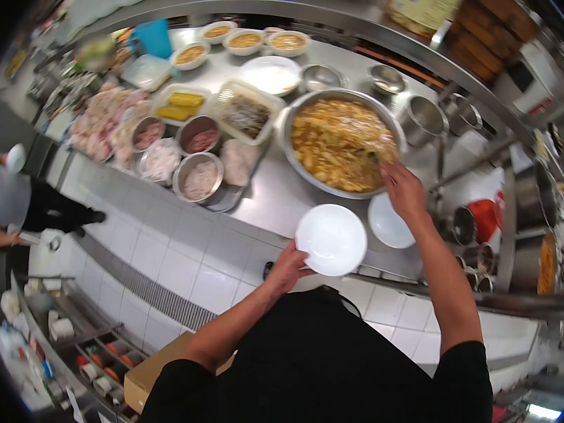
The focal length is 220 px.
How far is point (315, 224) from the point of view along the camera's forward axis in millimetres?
496

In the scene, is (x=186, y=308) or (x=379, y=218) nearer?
(x=379, y=218)

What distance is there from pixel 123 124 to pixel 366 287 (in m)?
1.65

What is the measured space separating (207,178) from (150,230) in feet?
4.14

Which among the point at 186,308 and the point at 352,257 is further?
the point at 186,308

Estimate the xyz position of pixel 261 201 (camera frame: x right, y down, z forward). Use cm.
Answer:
(-6.2, -2.9, 63.9)

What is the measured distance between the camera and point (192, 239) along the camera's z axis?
145.9cm

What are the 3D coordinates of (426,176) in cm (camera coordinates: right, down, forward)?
(51.6, -12.7, 64.0)

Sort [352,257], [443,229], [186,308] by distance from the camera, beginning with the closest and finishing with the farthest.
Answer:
1. [352,257]
2. [443,229]
3. [186,308]

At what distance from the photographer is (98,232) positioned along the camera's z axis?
1.66 m

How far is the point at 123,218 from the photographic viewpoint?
1.54 metres

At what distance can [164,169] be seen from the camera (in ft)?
1.77

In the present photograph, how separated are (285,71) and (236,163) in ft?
1.40

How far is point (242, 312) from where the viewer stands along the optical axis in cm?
40.4

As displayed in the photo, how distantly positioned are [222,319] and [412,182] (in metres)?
0.47

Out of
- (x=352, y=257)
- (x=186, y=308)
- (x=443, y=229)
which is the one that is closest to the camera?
(x=352, y=257)

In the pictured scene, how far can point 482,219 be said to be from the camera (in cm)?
52.2

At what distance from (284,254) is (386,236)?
11.29 inches

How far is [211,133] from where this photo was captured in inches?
24.90

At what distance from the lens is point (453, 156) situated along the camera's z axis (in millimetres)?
640

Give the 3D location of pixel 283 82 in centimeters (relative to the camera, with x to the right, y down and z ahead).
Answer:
(0.1, -45.5, 66.9)

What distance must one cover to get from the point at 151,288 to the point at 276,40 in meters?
1.79
